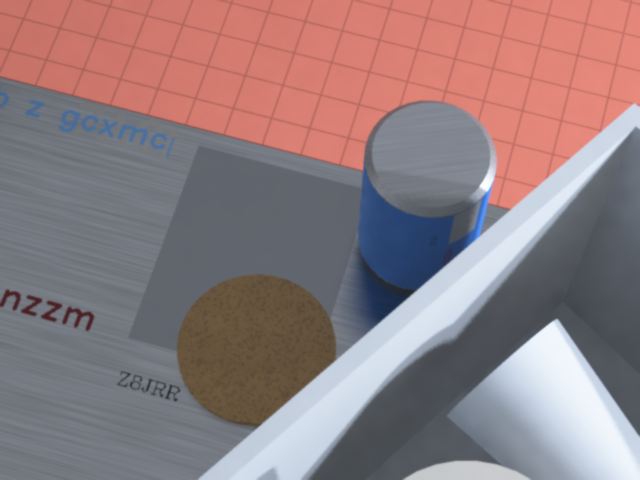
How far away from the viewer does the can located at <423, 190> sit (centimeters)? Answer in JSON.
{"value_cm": 81.7}
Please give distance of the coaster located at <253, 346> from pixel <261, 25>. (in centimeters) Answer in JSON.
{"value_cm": 124.5}
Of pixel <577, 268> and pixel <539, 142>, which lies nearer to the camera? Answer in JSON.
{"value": "pixel <577, 268>"}
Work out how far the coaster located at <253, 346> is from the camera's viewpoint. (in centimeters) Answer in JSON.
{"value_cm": 89.0}
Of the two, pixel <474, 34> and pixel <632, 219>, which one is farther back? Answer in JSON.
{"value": "pixel <474, 34>"}
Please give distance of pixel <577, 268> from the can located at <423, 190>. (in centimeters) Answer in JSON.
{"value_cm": 11.1}
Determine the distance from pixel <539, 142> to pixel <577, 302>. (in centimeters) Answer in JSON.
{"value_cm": 113.8}
